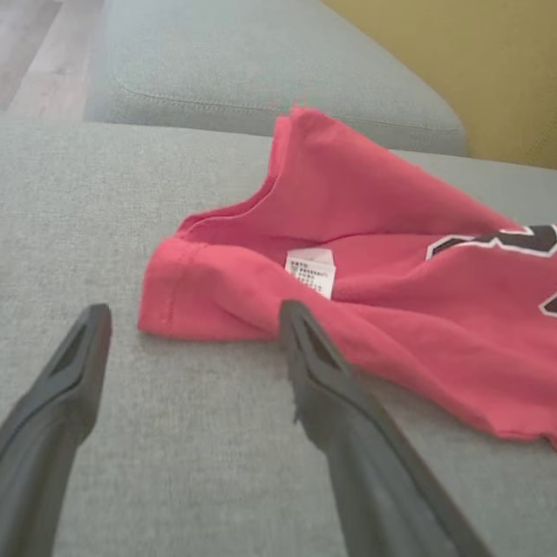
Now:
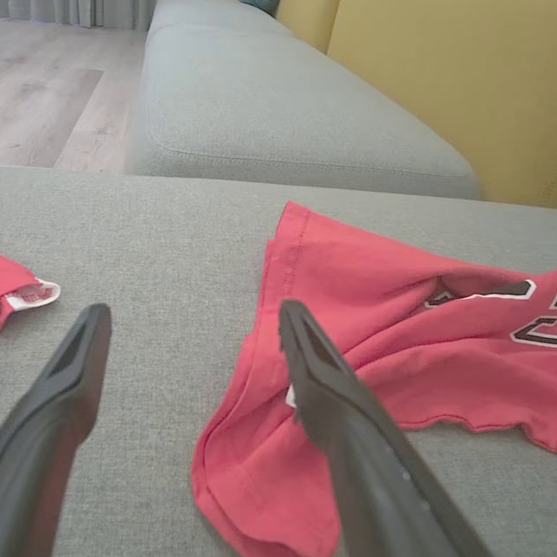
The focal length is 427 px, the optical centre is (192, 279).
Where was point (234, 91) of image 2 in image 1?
[207, 25]
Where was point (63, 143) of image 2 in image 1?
[18, 84]
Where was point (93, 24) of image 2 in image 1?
out of view
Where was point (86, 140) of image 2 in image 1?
[44, 81]
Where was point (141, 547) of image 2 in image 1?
out of view
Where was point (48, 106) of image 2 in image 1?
[0, 41]
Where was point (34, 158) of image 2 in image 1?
out of view
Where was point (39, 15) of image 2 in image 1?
out of view
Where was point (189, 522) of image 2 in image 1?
out of view
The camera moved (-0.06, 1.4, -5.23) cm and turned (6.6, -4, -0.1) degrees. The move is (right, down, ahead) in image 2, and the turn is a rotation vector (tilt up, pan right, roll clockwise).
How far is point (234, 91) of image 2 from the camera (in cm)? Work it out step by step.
In image 1: (207, 25)
Lens distortion: small
Without the rotation = (207, 25) rotated by (-6.6, 4, 0.1) degrees = (236, 87)
Disparity in y = 87 - 91 = -4 px, too small to triangulate
Depth by eye ≈ 75.9 cm
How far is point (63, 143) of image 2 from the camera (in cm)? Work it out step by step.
In image 1: (18, 84)
Lens distortion: small
Without the rotation = (18, 84) rotated by (-6.6, 4, 0.1) degrees = (59, 144)
Disparity in x = 59 - 63 = -4 px, too small to triangulate
Depth by eye ≈ 142.9 cm
